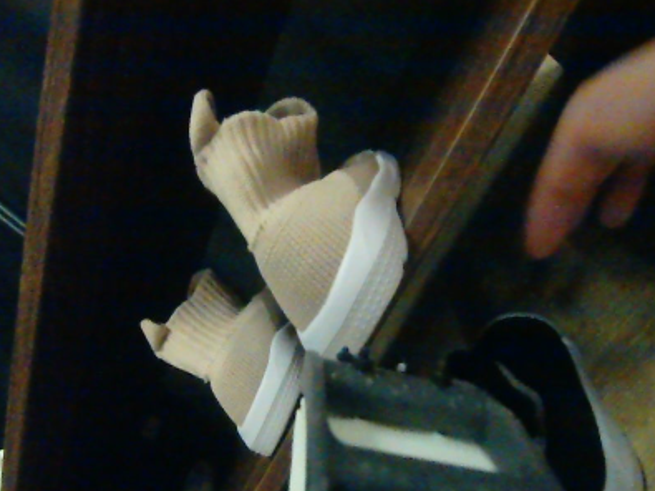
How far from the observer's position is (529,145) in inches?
13.52

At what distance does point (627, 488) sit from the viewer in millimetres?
157

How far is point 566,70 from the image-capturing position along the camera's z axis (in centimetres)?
33.6

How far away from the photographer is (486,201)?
0.355 meters

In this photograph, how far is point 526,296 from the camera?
263 millimetres
